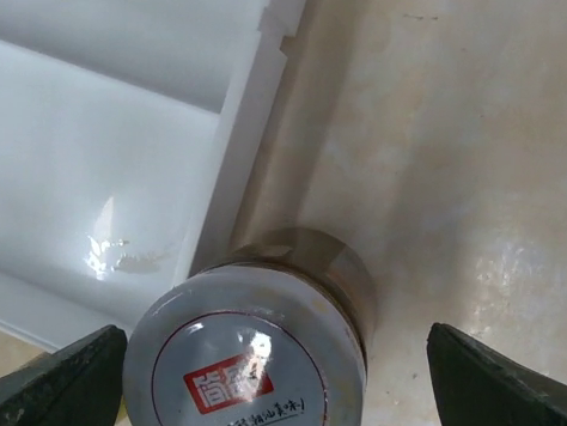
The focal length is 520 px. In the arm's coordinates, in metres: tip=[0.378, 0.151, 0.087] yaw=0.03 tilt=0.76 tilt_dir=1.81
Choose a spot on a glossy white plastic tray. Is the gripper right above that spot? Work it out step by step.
Glossy white plastic tray: pixel (28, 111)
Where the gripper would land: (277, 335)
Offset right in the picture ~ -0.125 m
Offset up in the picture ~ 0.077 m
Picture right, in the arm's axes = (cos(yaw), sin(yaw)) = (cos(0.03), sin(0.03)) = (1.000, 0.030)
Picture up, in the arm's axes = (-sin(yaw), cos(yaw)) = (-0.030, 1.000)
Move = offset right * picture right + offset up * picture up = -0.125 * (1.000, 0.030) + 0.077 * (-0.030, 1.000) = (-0.127, 0.073) m
Target = tip + move = (0.378, 0.151) + (-0.127, 0.073) = (0.251, 0.224) m
Length of the move = sqrt((-0.127)**2 + 0.073**2) = 0.146 m
Lined up (within 0.02 m)? 0.146 >= 0.02, so no
